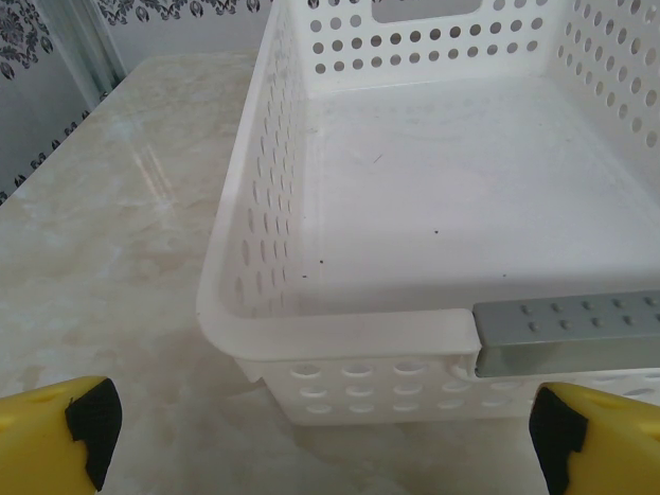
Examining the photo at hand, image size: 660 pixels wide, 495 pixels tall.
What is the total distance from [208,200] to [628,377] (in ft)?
0.745

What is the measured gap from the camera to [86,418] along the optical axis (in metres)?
0.082

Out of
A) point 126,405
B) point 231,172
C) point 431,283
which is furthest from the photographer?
point 431,283

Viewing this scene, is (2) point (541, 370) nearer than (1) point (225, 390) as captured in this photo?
Yes

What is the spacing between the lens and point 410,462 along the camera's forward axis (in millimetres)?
147

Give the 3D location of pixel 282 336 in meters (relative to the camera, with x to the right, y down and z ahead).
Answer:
(-0.011, 0.020, 0.093)

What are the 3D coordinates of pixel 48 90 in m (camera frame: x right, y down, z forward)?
(-0.278, -0.155, 0.400)

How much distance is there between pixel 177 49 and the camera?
0.443 metres

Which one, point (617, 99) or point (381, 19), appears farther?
point (381, 19)

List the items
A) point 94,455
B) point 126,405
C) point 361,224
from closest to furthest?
point 94,455, point 126,405, point 361,224

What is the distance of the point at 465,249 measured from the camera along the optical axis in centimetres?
21.0

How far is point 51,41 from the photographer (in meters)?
0.402

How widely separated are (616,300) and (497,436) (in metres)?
0.083

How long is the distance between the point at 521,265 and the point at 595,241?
0.133 feet

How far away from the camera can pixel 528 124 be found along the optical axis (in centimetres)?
27.8

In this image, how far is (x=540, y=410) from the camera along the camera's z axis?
9.2 centimetres

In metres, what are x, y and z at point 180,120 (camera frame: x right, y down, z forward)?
(-0.124, -0.106, 0.342)

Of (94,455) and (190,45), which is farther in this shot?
(190,45)

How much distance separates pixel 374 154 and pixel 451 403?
0.582 feet

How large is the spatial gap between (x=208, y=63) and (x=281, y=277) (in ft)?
1.095

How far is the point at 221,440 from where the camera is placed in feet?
0.520

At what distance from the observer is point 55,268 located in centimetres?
23.4

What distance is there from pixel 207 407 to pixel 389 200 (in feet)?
0.474
